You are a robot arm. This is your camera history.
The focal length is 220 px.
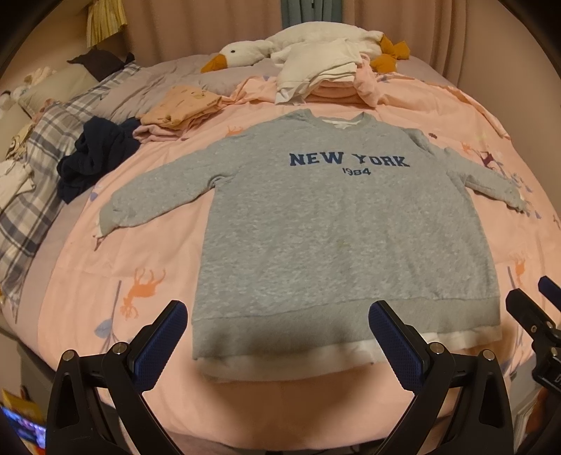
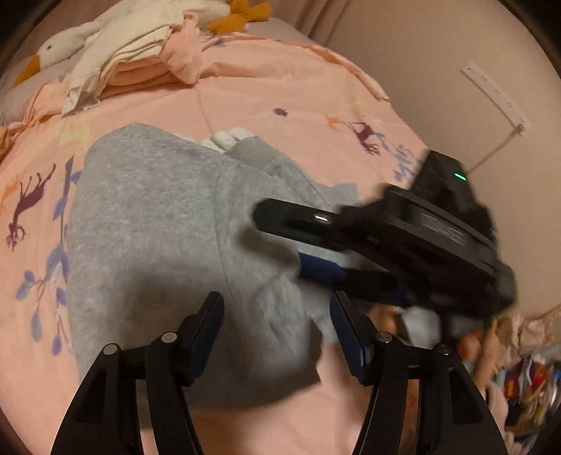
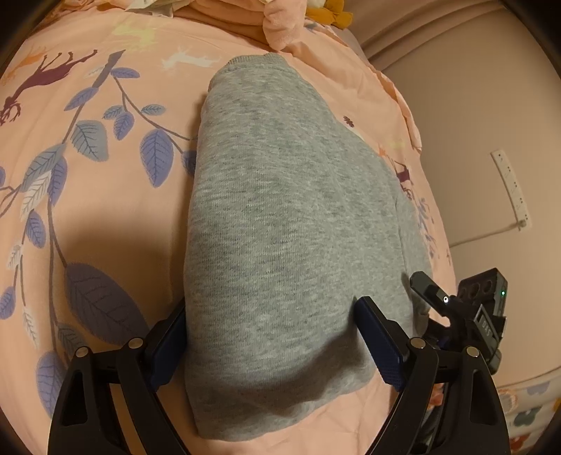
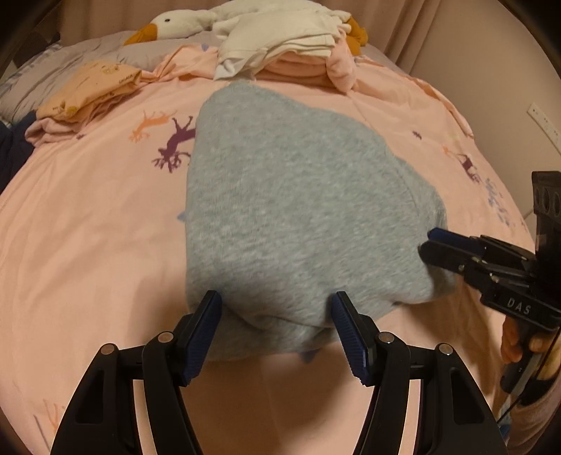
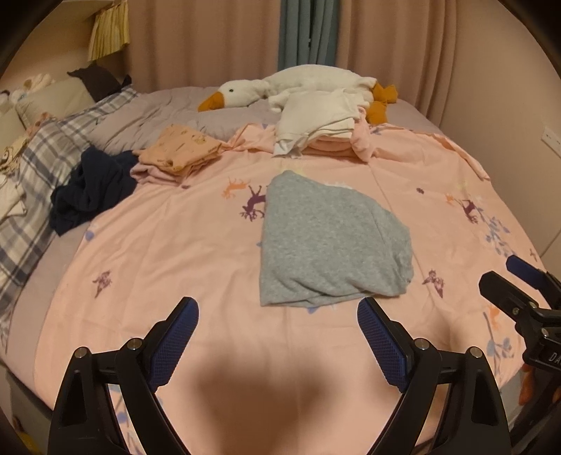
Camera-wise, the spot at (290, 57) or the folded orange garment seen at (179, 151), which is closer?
folded orange garment seen at (179, 151)
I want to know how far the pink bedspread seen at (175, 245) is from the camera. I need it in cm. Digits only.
35.6
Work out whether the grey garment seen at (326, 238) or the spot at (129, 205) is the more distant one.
spot at (129, 205)
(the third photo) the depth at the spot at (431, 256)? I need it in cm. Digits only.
38.8
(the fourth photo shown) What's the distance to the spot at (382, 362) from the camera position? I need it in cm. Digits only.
6.5
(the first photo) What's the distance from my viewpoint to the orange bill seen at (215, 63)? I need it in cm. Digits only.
61.2
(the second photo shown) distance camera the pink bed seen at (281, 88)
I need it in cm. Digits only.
39.3
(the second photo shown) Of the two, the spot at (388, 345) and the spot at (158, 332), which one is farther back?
spot at (158, 332)
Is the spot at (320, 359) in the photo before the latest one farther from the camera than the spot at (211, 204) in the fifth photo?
No
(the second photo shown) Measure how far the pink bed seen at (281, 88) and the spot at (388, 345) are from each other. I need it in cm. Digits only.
50.0
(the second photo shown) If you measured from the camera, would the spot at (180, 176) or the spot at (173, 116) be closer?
spot at (180, 176)
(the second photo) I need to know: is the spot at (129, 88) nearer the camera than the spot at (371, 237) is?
No
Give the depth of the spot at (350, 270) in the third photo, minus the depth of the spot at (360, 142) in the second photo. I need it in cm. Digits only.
-26.0
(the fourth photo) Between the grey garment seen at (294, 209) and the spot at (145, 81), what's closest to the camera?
grey garment seen at (294, 209)
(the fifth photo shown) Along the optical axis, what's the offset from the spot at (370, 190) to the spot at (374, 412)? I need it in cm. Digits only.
-30.3
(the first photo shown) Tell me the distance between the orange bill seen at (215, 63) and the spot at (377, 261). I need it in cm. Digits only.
89.9
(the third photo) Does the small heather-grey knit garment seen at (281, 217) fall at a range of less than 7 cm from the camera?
No
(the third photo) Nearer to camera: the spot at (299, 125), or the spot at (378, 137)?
spot at (299, 125)
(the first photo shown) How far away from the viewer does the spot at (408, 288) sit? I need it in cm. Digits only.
20.3
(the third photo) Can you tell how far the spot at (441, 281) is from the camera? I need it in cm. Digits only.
40.8
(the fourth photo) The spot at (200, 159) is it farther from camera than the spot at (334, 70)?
No
